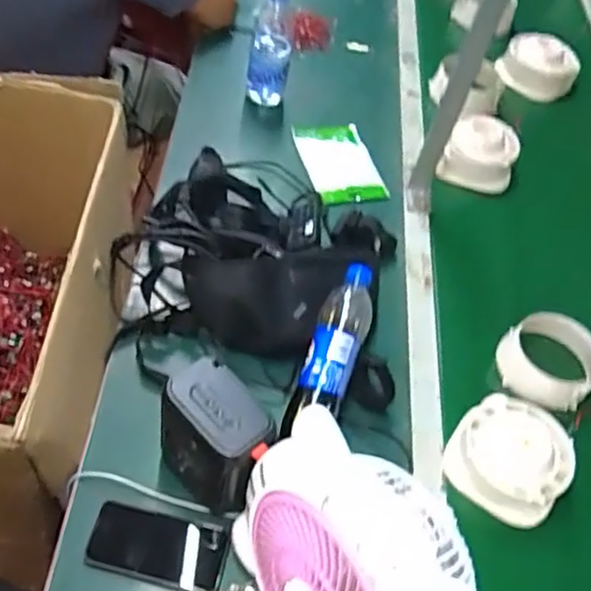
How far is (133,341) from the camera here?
2.731ft

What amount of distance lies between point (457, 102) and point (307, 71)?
316 mm

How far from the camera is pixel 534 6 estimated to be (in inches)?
57.92

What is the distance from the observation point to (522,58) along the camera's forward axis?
4.339 ft

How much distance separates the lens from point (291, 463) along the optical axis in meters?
0.560

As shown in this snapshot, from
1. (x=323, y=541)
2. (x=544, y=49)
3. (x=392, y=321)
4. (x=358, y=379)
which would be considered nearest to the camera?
(x=323, y=541)

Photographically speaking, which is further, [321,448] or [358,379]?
[358,379]

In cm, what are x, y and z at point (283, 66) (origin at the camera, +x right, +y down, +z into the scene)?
(-2.3, -38.2, 112.6)

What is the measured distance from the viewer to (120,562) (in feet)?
2.147

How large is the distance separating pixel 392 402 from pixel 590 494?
18.18 inches

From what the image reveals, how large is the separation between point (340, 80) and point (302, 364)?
750 millimetres

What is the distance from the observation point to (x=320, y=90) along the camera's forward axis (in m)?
1.384

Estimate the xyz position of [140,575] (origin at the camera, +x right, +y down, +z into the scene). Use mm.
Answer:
(-165, 299, 652)

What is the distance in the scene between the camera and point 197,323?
850 mm

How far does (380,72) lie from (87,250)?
0.841 m

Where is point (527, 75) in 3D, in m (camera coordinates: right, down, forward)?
(0.427, -0.403, 1.280)

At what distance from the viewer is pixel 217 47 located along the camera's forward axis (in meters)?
1.252

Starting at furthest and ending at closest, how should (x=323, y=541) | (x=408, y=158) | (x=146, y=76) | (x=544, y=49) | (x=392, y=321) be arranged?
(x=146, y=76) → (x=544, y=49) → (x=408, y=158) → (x=392, y=321) → (x=323, y=541)

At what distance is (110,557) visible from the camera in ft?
2.148

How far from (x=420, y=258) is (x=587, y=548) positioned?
55.0cm

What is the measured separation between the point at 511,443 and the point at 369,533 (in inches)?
14.07

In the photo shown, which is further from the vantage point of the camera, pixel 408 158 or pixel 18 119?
pixel 408 158

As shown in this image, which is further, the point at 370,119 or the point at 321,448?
the point at 370,119
